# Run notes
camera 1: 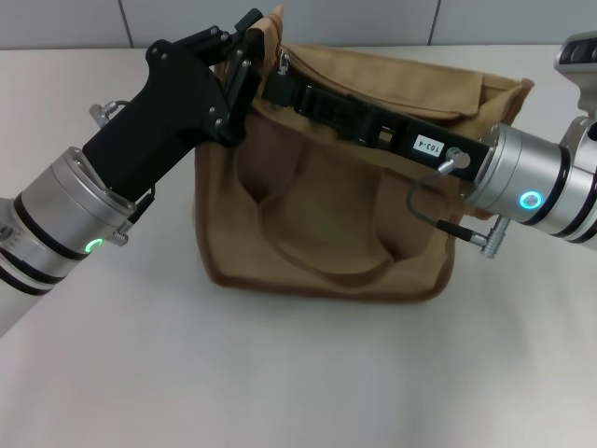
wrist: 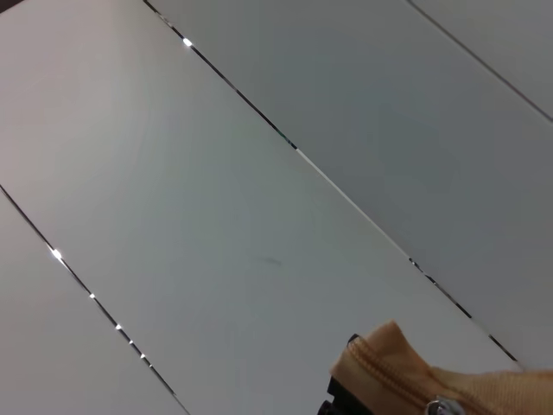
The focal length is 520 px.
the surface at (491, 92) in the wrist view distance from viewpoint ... 0.557 m
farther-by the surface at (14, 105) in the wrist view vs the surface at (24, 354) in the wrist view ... 0.125 m
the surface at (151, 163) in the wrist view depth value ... 0.856 m
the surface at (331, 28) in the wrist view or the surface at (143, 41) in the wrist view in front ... The surface at (331, 28) in the wrist view
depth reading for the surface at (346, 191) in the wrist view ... 0.860 m
